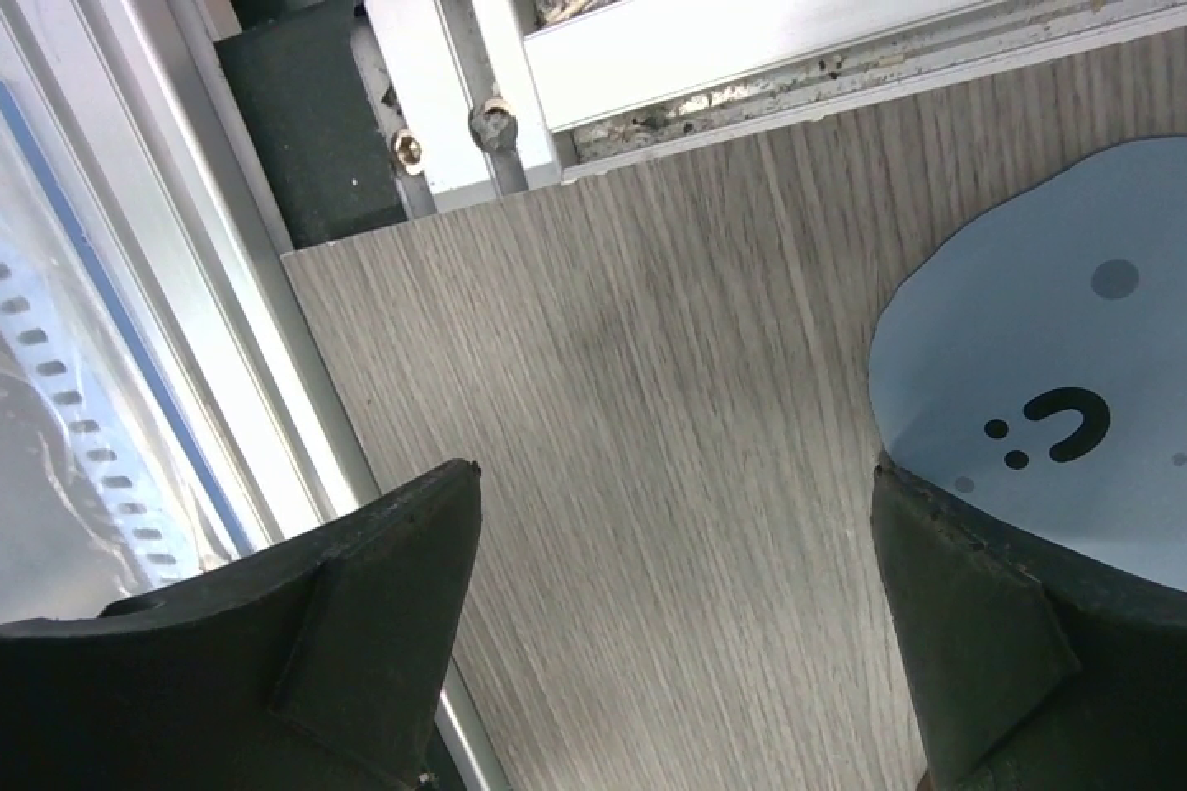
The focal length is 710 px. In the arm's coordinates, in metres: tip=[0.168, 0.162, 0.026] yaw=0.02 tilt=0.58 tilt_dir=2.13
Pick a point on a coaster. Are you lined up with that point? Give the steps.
Coaster: pixel (1126, 374)
Spot straight below the gripper: (701, 449)
Offset right in the image ≈ 0.081 m
Offset up in the image ≈ 0.029 m
Image right, in the arm's axes = (cos(yaw), sin(yaw)) = (cos(0.02), sin(0.02)) = (1.000, 0.020)
Image up, in the arm's axes = (-sin(yaw), cos(yaw)) = (-0.020, 1.000)
Move = offset right · image right + offset up · image up = 0.081 · (1.000, 0.020) + 0.029 · (-0.020, 1.000) = (0.080, 0.031) m
Goal = tip + move = (0.168, 0.162) + (0.080, 0.031) = (0.248, 0.193) m
Length of the move = √(0.080² + 0.031²) = 0.086 m
Lined up (within 0.02 m)? 0.086 ≥ 0.02, so no
